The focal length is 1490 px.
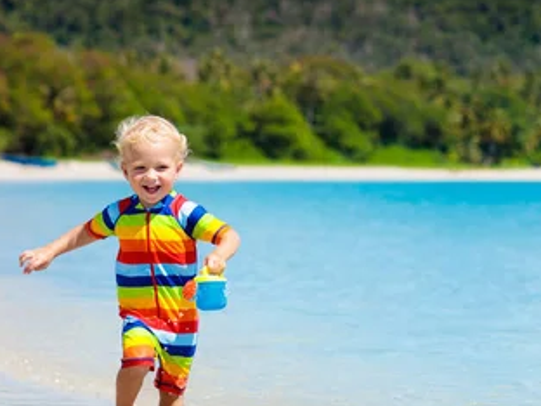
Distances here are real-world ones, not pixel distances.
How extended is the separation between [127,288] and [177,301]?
0.76 feet

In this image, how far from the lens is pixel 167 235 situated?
6611mm

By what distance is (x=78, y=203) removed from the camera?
5701cm

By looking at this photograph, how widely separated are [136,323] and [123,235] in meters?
0.40

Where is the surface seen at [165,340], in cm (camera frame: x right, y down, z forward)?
(-47, 62, 670)

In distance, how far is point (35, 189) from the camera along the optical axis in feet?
244

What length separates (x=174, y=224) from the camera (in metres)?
6.64

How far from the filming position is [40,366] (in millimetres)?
10703

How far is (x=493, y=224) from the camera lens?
4654cm

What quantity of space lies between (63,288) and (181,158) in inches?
449

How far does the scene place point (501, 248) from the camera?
31.7m

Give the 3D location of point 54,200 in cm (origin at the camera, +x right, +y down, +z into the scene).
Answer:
(-862, -10, 5938)

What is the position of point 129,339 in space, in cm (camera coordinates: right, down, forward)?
(-63, 61, 665)

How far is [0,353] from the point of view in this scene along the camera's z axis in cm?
1132

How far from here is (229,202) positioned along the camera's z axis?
64576mm

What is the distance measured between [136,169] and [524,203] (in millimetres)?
69601
